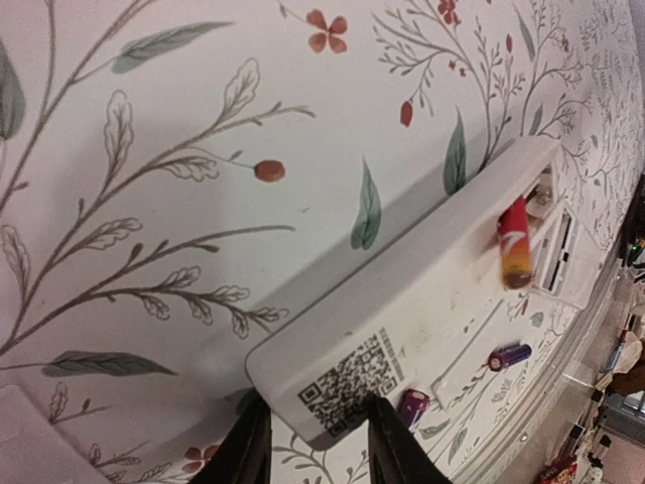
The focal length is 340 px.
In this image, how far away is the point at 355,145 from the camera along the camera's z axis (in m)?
0.094

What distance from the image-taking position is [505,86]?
12.9 centimetres

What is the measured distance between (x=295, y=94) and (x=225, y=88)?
0.060 feet

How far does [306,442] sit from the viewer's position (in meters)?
0.081

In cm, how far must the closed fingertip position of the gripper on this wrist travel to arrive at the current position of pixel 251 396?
2.1

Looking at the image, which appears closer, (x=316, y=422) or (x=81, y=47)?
(x=81, y=47)

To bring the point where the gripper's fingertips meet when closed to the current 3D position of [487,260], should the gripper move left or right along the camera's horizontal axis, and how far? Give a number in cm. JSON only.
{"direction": "right", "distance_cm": 5.5}

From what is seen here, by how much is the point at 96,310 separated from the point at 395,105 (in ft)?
0.327

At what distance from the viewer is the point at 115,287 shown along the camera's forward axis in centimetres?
6.9

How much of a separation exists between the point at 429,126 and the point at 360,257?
0.050 m

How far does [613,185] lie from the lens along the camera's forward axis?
26.9 centimetres

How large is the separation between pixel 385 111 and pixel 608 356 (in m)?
0.826

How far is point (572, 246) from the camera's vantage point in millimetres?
167

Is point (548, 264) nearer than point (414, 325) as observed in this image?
No

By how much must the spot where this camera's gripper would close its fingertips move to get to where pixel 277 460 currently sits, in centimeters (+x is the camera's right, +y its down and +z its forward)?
(-1.5, 2.8, 1.1)

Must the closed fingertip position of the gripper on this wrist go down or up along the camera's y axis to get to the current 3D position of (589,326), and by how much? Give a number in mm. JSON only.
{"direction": "down", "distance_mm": 50}

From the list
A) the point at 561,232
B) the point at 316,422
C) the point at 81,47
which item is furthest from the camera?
the point at 561,232

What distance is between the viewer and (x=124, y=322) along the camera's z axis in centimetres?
7.1

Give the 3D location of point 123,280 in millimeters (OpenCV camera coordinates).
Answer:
(-45, 10, 70)

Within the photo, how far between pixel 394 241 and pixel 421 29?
2.88 inches

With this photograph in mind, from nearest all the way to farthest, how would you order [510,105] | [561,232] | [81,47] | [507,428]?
1. [81,47]
2. [510,105]
3. [561,232]
4. [507,428]

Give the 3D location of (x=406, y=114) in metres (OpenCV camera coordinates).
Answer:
(0.028, -0.039, 0.102)

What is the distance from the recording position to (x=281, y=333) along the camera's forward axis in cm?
9.0

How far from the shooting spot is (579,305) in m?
0.203

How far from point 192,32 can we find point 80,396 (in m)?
0.094

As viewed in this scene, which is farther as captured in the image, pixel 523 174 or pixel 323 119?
pixel 523 174

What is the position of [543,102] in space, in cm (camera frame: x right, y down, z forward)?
(12.3, -7.4, 15.1)
